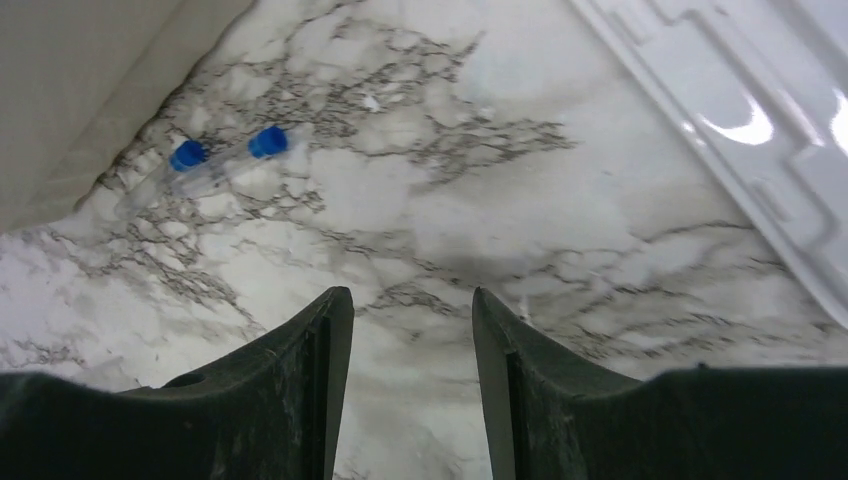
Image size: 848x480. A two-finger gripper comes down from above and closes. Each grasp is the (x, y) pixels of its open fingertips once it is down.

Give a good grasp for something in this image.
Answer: [[243, 173], [305, 109]]

